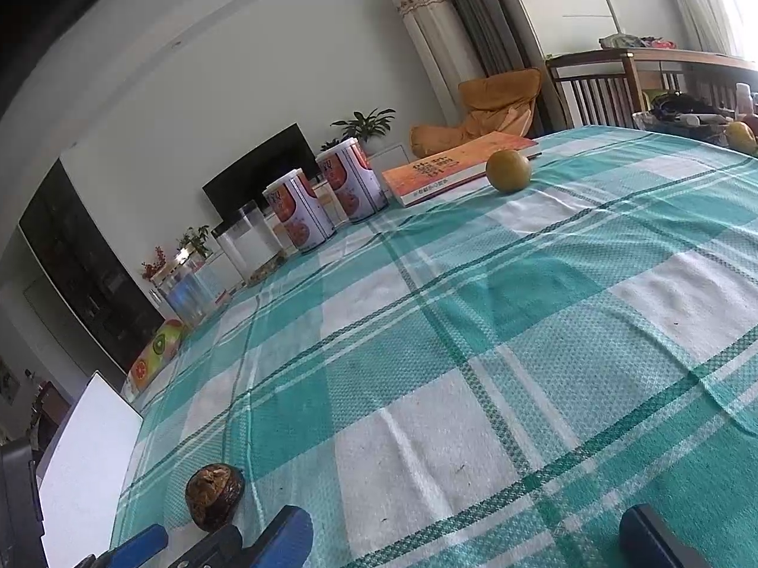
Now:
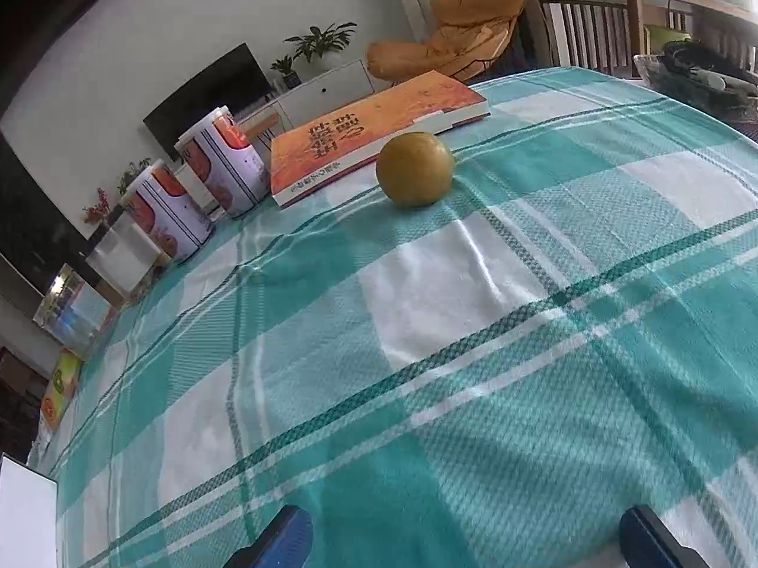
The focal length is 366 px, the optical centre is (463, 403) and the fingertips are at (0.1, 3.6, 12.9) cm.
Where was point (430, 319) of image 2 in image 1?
[538, 219]
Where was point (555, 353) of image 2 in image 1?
[605, 220]
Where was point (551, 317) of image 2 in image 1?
[599, 211]
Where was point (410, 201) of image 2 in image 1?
[509, 185]
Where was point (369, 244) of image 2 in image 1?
[486, 207]
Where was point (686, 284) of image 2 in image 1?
[667, 196]
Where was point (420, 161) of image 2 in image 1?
[515, 163]
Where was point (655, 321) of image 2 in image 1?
[652, 207]
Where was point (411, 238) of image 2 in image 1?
[514, 199]
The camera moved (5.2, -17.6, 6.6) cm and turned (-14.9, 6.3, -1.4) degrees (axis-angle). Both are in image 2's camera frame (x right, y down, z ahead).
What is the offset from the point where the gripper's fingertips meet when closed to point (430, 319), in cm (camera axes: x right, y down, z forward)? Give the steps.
Same point in image 1: (538, 219)
Lens distortion: too large to triangulate
Depth by eye: about 16.0 cm
Right of the camera = (x - centre x) * depth / focal length = (430 - 463) * 16.0 / 366 = -1.4 cm
Down from the camera = (y - centre y) * depth / focal length = (319 - 403) * 16.0 / 366 = -3.7 cm
From the fingertips = (right, down, depth) - fingertips = (-1.4, -3.7, 16.0) - (0.1, 3.6, 12.9) = (-1.5, -7.3, 3.1) cm
Between the fingers? no
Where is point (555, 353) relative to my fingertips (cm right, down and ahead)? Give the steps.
Same point in image 1: (605, 220)
Lens distortion: too large to triangulate
Depth by eye: about 14.0 cm
Right of the camera = (x - centre x) * depth / focal length = (555 - 463) * 14.0 / 366 = 3.5 cm
Down from the camera = (y - centre y) * depth / focal length = (353 - 403) * 14.0 / 366 = -1.9 cm
From the fingertips = (right, down, depth) - fingertips = (3.5, -1.9, 14.0) - (0.1, 3.6, 12.9) = (3.4, -5.5, 1.1) cm
Between the fingers? no
